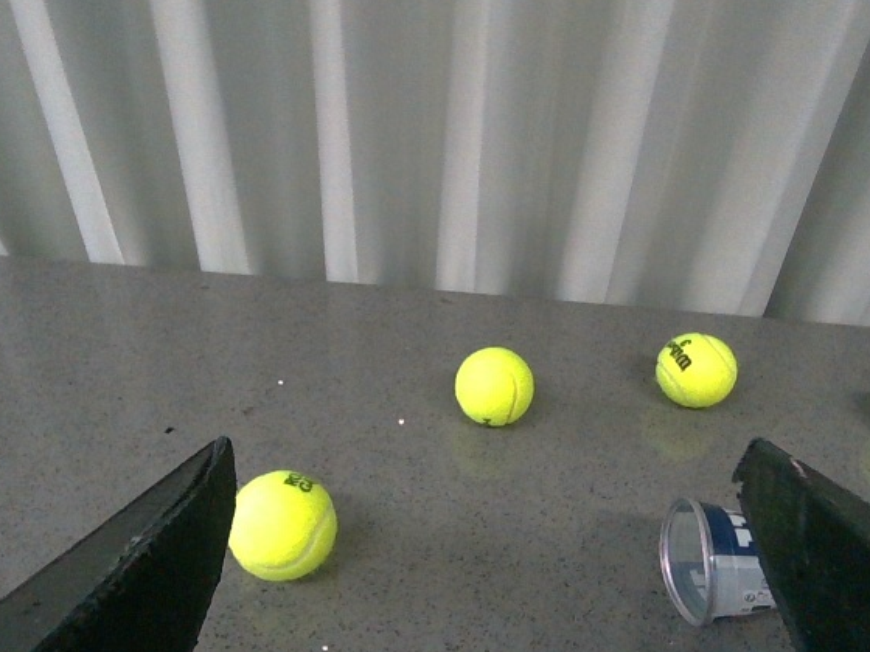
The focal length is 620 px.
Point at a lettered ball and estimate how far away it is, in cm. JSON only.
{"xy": [698, 365], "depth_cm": 53.7}
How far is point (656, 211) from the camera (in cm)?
67.4
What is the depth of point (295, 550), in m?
0.366
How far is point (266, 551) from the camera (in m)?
0.361
